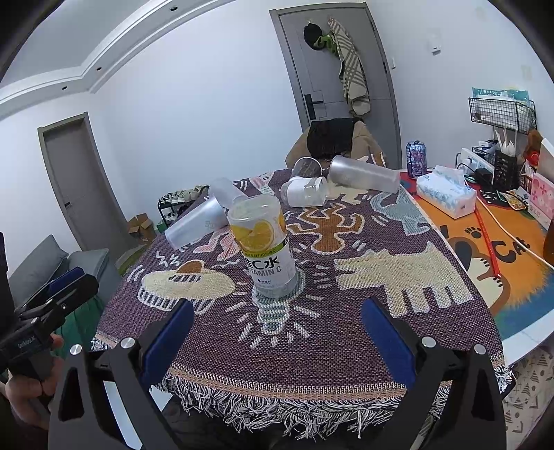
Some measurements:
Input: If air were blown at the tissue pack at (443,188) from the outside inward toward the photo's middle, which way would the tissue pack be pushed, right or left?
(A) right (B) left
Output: (B)
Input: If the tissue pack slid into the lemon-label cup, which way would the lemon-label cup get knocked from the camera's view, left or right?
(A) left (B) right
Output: (A)
